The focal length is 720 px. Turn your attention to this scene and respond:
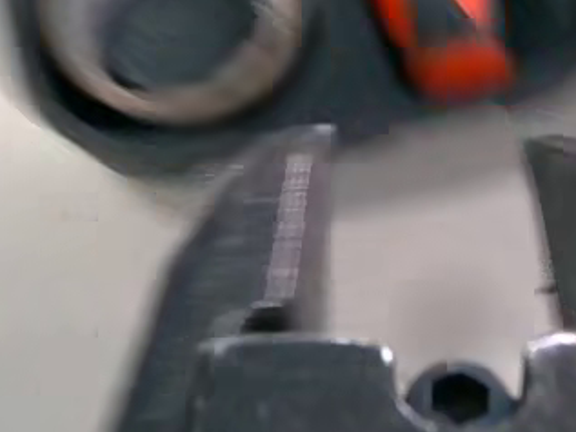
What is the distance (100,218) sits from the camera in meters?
0.16

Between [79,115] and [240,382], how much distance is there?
0.321 feet

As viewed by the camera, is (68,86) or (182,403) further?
(68,86)

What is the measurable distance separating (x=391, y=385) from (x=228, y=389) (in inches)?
0.51

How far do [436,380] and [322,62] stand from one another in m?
0.10

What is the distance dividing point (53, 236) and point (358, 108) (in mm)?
68

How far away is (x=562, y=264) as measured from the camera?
8.5 centimetres

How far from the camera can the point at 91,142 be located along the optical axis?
144mm

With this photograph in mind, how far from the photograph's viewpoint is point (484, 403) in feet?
0.20

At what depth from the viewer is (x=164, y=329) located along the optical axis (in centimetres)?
6.7

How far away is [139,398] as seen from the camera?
0.214 feet

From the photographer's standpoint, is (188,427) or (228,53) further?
(228,53)

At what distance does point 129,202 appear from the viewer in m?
0.16

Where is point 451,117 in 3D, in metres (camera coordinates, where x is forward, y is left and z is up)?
(0.152, -0.035, 0.022)

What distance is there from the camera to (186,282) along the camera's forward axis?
68mm

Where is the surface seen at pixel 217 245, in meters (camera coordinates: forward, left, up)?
(0.071, 0.007, -0.003)

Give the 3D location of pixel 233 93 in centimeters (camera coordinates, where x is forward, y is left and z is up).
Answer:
(14.1, 1.1, 2.4)

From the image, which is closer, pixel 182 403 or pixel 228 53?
pixel 182 403

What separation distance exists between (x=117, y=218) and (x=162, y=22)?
1.68 inches

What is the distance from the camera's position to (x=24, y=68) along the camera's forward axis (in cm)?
14.5
